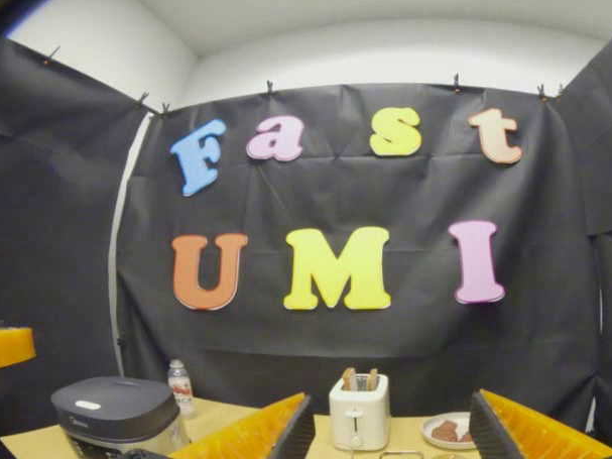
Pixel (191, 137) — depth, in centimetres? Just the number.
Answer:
132.0
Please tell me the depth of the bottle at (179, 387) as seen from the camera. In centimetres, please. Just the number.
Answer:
74.8
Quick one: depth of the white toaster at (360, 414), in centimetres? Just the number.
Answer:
56.5
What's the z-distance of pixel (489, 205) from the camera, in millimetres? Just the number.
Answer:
994
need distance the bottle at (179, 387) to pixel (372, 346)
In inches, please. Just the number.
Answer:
24.0
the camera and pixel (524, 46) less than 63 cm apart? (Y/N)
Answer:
N
